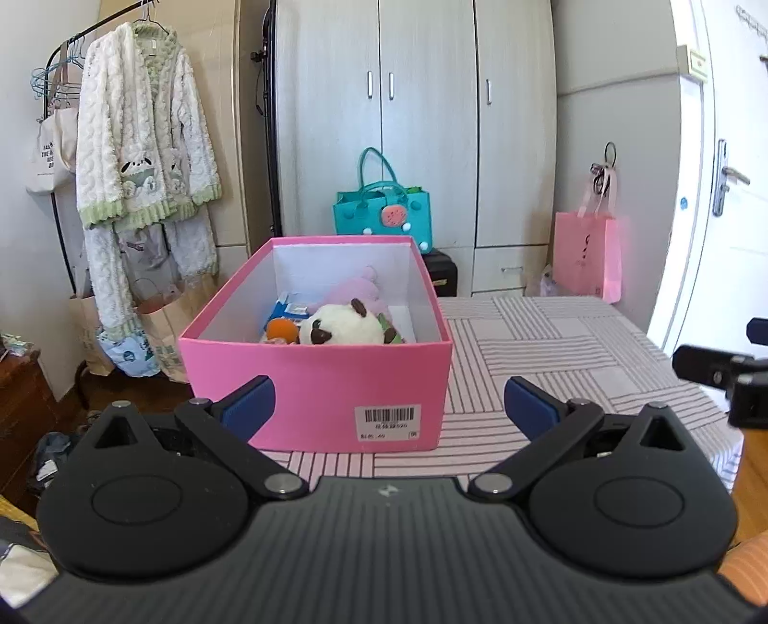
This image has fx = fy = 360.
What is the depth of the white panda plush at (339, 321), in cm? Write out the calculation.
True span ≈ 6.5 cm
Edges: (302, 321), (379, 321)
Span in the image = 379 - 302 = 77 px
Distance from the camera = focal length · true span / span in the image = 360 · 6.5 / 77 = 30.4 cm
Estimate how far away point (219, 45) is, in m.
0.941
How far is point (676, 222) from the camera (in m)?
0.660
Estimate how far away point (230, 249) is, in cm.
126.0
